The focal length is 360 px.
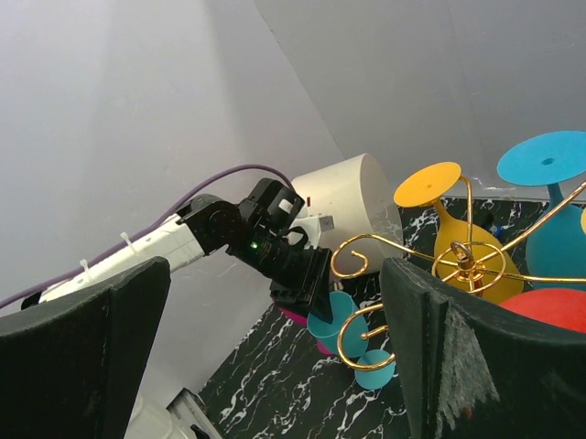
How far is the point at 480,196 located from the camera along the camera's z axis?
80.5 centimetres

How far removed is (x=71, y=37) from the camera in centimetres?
64.3

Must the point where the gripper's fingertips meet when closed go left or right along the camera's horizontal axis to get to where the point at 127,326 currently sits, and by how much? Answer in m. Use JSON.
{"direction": "left", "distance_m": 0.042}

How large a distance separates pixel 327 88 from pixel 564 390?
932mm

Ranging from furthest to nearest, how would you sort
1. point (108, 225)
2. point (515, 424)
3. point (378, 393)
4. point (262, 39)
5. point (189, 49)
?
point (262, 39)
point (189, 49)
point (108, 225)
point (378, 393)
point (515, 424)

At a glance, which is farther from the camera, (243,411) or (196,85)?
(196,85)

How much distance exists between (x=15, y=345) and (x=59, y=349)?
13 mm

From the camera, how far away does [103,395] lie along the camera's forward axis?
0.094m

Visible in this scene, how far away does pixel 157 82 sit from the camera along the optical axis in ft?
2.420

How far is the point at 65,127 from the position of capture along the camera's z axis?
0.652 meters

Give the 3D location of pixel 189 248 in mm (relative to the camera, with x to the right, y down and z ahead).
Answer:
(-128, 31, 439)

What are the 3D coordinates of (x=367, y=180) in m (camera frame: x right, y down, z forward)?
(0.140, -0.080, 0.683)

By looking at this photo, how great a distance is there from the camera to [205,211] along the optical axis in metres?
0.438

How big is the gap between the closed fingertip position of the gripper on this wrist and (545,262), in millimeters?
314

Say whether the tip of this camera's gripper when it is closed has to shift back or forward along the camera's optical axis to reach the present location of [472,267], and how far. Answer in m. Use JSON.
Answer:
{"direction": "forward", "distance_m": 0.132}

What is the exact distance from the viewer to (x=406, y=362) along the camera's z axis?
118mm

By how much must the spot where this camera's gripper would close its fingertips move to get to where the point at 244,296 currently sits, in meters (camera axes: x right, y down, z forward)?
(-0.118, 0.170, 0.763)

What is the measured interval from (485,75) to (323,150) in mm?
460

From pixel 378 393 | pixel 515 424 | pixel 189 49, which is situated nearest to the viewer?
pixel 515 424

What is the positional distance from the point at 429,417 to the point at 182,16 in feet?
2.826

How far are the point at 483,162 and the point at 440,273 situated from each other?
55.4 cm

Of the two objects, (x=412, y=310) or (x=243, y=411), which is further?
(x=243, y=411)

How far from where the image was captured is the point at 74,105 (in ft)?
2.157

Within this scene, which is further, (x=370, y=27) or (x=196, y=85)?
(x=196, y=85)

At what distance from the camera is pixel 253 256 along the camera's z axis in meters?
0.489

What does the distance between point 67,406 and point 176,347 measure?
81.3cm

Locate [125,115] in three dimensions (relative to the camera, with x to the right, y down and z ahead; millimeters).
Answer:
(-333, -213, 710)
